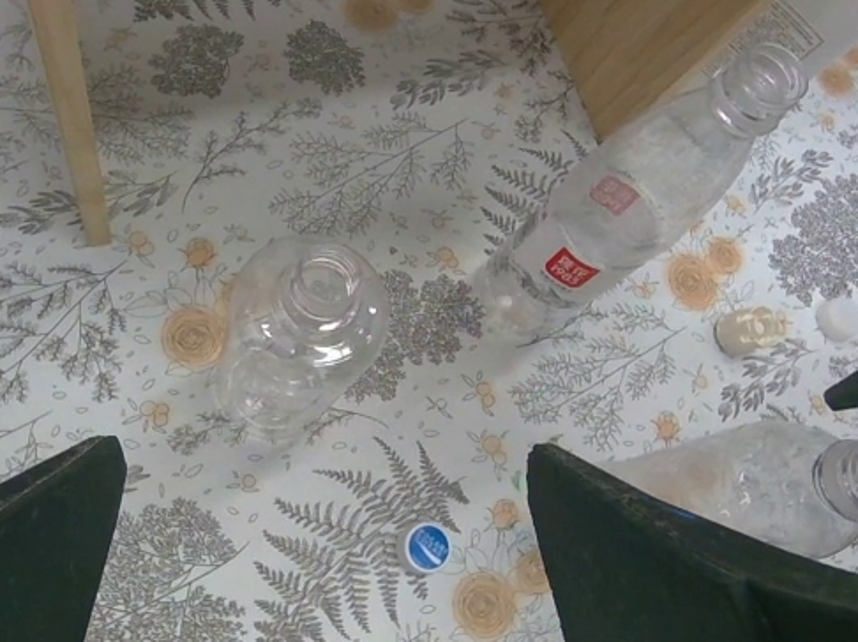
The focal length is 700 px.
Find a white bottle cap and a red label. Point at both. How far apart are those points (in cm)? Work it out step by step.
White bottle cap: pixel (422, 544), depth ≈ 40.1 cm
Red label: pixel (567, 270), depth ≈ 37.7 cm
Offset in the image plane ≈ 17.3 cm
Depth offset = 40.1 - 37.7 = 2.4 cm
Total distance = √(offset in the image plane² + depth offset²) = √(17.3² + 2.4²) = 17.5 cm
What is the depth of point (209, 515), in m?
0.39
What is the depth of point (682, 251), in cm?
51.8
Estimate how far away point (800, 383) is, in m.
0.51
